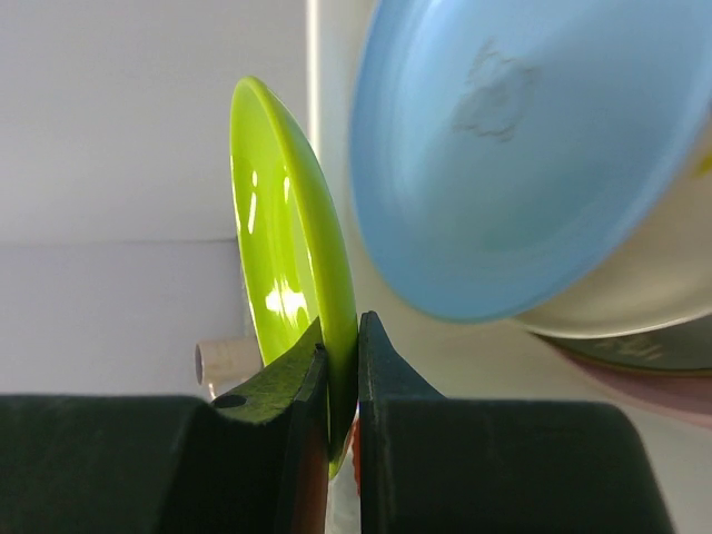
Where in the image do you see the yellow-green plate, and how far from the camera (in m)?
(292,278), 0.213 m

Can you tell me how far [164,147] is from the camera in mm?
569

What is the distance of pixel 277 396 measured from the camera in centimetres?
7.6

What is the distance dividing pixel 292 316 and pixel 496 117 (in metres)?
0.131

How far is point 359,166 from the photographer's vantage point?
253mm

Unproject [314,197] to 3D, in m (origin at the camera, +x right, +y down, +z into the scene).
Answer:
(-0.013, -0.017, 0.111)

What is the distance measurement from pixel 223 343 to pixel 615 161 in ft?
2.655

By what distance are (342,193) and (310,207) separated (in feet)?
0.510

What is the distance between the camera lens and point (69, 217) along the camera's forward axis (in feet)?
2.437

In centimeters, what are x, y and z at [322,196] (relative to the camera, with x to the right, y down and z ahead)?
(-1.1, -1.8, 11.3)

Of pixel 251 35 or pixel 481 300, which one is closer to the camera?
pixel 481 300

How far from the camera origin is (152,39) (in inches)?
14.84

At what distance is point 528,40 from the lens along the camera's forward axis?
172 millimetres

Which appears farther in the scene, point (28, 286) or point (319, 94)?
point (28, 286)

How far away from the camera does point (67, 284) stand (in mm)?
853

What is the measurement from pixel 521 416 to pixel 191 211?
86.3 cm

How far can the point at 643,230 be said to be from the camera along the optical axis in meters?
0.156

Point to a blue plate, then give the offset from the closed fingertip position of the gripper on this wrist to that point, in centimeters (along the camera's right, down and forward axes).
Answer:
[522,145], offset (6.9, -6.7, 2.7)

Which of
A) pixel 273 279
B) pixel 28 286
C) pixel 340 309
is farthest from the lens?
pixel 28 286
